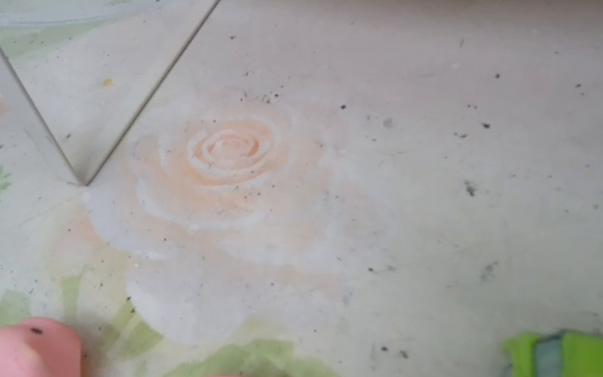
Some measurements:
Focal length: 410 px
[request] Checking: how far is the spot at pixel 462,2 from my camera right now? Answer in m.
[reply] 0.228 metres, roughly.
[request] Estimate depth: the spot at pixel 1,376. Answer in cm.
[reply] Approximately 8.3 centimetres.
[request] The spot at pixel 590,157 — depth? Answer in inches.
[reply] About 6.4 inches from the camera.
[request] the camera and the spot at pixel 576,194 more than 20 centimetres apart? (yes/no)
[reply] no
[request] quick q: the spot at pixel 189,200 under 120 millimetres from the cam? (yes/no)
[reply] no
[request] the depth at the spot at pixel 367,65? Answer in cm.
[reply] Maybe 20.0 centimetres.
